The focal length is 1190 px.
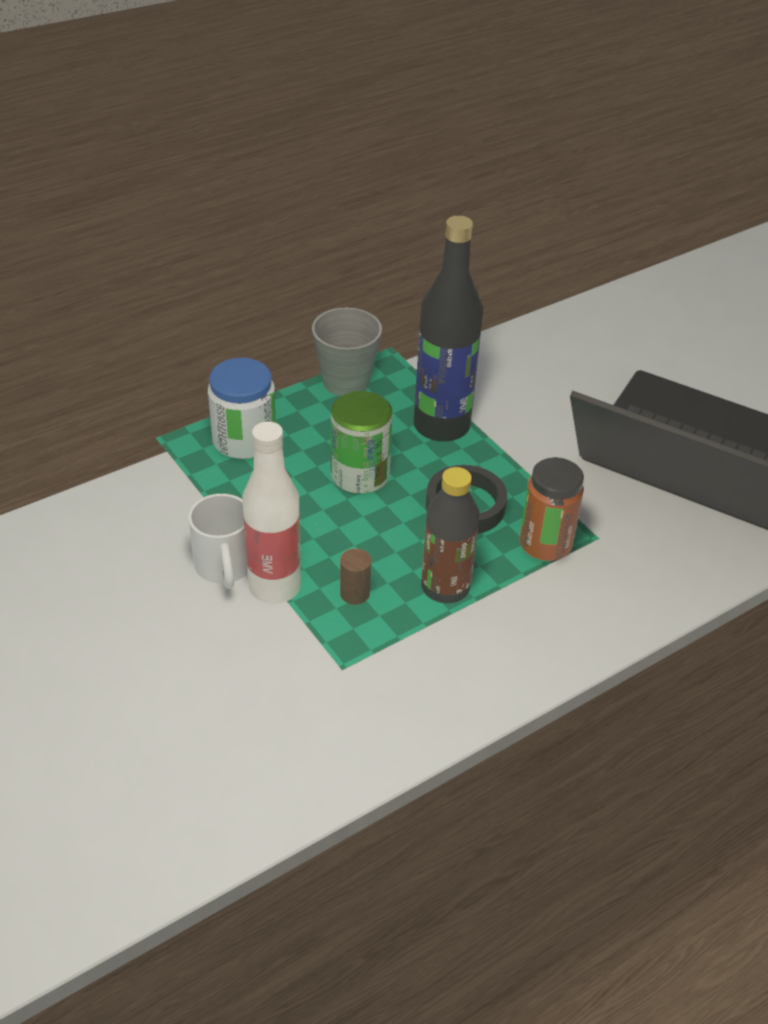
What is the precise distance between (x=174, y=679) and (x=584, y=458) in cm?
60.0

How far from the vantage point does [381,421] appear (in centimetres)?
140.4

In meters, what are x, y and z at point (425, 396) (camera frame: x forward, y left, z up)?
(1.508, -0.053, 0.146)

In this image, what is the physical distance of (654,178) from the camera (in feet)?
12.374

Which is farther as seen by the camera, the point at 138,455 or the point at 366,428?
the point at 138,455

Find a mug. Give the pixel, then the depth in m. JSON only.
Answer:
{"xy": [218, 551], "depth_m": 1.324}

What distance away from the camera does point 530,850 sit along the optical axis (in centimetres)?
208.6

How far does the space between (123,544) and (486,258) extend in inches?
88.05

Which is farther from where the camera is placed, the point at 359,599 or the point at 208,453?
the point at 208,453

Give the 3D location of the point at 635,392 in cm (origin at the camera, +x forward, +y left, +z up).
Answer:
(161.5, -34.1, 16.2)

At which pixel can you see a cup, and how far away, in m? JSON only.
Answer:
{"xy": [346, 362], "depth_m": 1.553}

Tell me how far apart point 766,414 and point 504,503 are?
416mm

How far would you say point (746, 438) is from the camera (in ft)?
5.102

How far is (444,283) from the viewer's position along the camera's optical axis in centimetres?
140.3

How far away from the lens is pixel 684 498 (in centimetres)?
148.5

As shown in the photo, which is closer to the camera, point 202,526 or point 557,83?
point 202,526

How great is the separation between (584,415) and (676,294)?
515 mm

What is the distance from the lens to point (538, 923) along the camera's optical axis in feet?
6.532

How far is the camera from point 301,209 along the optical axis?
3.570 metres
